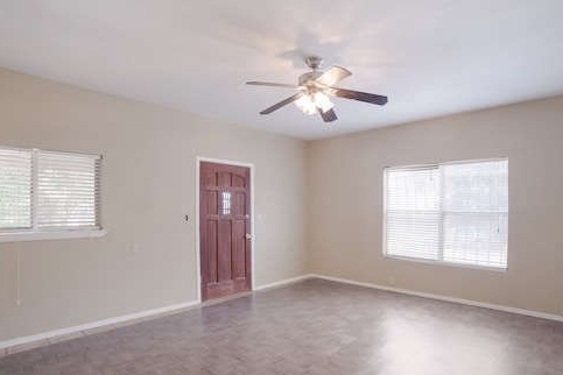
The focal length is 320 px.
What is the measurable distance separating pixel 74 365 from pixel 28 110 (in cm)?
262

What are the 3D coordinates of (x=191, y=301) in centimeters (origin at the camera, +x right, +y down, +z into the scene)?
(-131, 169, 465)

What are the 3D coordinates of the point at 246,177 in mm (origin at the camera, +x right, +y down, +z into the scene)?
(-578, -150, 5506)

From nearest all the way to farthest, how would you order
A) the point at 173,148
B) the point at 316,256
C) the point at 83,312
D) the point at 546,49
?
the point at 546,49 → the point at 83,312 → the point at 173,148 → the point at 316,256

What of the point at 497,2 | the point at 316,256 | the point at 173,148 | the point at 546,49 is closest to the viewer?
the point at 497,2

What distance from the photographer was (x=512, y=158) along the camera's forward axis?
159 inches

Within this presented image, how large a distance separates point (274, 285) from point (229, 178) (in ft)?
6.98

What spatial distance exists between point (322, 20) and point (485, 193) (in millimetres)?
3447

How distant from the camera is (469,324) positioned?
356 centimetres

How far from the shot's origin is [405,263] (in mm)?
5031

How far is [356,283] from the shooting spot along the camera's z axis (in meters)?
5.65

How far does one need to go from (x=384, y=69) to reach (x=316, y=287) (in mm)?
3836

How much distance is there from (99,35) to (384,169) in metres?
4.29

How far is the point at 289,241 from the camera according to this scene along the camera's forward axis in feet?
20.2

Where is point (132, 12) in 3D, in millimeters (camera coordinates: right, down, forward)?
(-1046, -1233, 2432)

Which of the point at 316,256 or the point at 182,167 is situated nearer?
the point at 182,167

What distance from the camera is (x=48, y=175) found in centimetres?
366

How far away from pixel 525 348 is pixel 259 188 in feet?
14.0

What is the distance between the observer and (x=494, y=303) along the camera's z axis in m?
4.06

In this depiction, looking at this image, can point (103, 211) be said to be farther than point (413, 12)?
Yes

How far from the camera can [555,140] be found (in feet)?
12.2

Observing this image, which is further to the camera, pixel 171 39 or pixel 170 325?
pixel 170 325

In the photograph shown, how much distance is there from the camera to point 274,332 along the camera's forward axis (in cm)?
353
